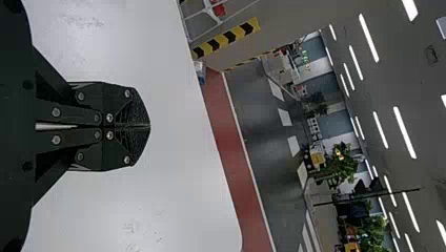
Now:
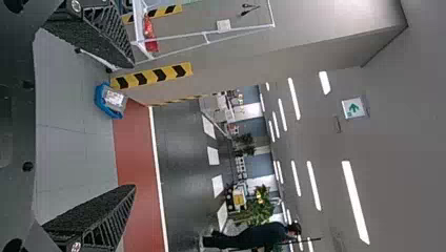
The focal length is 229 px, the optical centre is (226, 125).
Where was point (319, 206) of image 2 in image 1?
[413, 154]
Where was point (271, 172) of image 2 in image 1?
[349, 130]
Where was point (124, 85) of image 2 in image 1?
[201, 54]
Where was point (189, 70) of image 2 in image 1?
[256, 25]
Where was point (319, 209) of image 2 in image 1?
[414, 157]
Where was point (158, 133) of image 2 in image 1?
[233, 97]
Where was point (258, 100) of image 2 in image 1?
[324, 54]
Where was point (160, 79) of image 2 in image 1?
[230, 40]
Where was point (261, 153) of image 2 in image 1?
[335, 111]
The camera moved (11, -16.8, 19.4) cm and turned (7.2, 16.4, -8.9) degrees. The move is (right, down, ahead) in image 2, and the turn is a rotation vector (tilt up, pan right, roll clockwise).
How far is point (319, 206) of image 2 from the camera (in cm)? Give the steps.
Same point in image 1: (413, 154)
Lens distortion: small
With the camera's turn undone = (413, 154) rotated by (-7.2, -16.4, 8.9) degrees = (319, 197)
Parallax in y = 197 − 206 = -9 px, too small to triangulate
Estimated depth ≈ 580.5 cm
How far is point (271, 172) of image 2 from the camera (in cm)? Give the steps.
Same point in image 1: (349, 130)
Lens distortion: small
With the camera's turn undone = (349, 130) rotated by (-7.2, -16.4, 8.9) degrees = (271, 170)
Parallax in y = 170 − 172 = -2 px, too small to triangulate
Estimated depth ≈ 1341.7 cm
